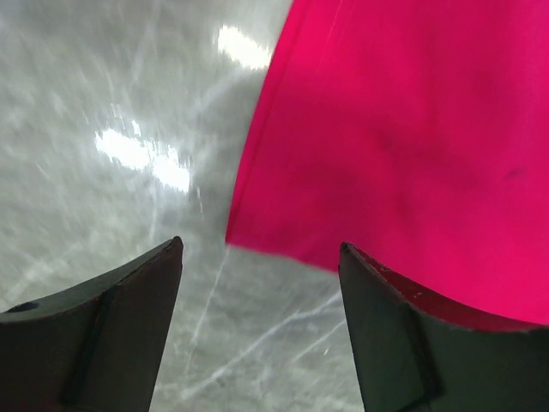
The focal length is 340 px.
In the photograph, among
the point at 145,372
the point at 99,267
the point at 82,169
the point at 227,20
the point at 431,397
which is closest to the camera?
the point at 431,397

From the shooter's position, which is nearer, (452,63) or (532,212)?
(452,63)

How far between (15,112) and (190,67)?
0.313 feet

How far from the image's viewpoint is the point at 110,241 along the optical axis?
7.92 inches

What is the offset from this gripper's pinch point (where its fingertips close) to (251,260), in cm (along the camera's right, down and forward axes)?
(-0.8, 1.5, 6.1)

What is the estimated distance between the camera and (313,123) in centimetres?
18.5

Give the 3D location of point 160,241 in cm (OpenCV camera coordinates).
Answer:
(-6.8, 2.0, 20.3)

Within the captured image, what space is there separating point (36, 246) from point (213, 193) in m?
0.112

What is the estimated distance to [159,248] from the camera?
0.131 meters

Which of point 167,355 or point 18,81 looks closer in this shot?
point 18,81

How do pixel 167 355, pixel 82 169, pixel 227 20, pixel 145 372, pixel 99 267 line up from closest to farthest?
pixel 145 372, pixel 227 20, pixel 82 169, pixel 99 267, pixel 167 355

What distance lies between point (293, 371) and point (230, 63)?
208mm

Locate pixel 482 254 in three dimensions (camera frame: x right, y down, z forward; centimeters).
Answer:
(13.7, 3.0, 21.8)

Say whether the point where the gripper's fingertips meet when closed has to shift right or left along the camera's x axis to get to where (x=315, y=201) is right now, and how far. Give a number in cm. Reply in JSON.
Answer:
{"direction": "right", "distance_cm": 3.1}

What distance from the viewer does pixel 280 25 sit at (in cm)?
16.8

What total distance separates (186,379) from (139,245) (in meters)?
0.109

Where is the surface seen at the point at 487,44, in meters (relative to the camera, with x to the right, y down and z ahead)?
(0.114, -0.087, 0.176)

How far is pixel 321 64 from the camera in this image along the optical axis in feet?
0.575

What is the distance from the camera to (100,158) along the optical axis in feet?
0.606

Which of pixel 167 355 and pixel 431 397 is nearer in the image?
pixel 431 397

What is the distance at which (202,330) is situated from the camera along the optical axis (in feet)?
0.741

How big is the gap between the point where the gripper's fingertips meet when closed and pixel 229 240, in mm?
60

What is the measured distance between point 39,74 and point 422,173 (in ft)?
0.704

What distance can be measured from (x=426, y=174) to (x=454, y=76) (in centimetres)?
5.5

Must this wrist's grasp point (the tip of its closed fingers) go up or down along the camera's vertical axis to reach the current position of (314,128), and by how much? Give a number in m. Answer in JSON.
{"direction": "up", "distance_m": 0.062}

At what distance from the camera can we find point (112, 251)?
20.3cm

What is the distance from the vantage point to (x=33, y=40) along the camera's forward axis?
0.164 metres
